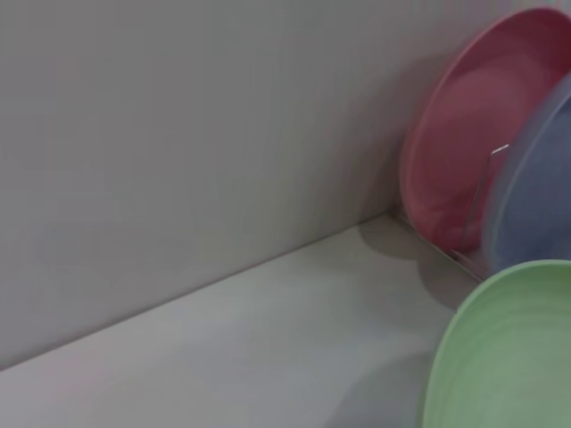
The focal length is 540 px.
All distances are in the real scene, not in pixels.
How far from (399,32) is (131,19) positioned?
0.646 ft

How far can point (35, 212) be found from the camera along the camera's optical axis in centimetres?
33.6

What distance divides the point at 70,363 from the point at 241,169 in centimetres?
19.2

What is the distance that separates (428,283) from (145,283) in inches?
8.91

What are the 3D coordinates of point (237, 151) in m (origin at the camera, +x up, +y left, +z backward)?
(0.046, 0.030, -0.384)

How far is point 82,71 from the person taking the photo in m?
0.30

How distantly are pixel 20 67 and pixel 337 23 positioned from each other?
0.20m

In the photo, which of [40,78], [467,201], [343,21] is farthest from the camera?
[467,201]

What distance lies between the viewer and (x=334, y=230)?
19.52 inches

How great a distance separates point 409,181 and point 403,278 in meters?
0.09

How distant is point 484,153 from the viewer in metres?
0.46

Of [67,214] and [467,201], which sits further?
[467,201]

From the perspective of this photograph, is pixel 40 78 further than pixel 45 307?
No

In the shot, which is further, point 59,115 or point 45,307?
point 45,307

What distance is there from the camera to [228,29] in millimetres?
327

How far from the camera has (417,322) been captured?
1.373ft

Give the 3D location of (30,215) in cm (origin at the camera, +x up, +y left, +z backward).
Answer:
(0.1, 15.2, -33.6)

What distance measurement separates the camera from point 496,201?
13.62 inches

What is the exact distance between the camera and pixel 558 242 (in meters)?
0.41

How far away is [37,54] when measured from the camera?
28.4 centimetres

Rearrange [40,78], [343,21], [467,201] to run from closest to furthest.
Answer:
[40,78]
[343,21]
[467,201]

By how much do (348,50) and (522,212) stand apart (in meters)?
0.17

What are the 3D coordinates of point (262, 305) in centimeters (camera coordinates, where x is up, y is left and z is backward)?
(-7.2, 1.4, -43.9)
